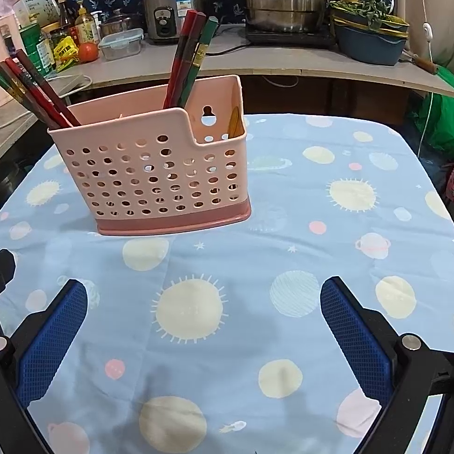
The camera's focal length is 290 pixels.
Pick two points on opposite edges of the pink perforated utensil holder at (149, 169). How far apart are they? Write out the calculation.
Actual size: about 15.9 cm
Edges: (142, 89), (165, 233)
Size in the image = sqrt((165 - 142)^2 + (233 - 89)^2) = 146 px
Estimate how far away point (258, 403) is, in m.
0.181
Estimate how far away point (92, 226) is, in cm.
34.7
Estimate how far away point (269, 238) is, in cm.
29.5
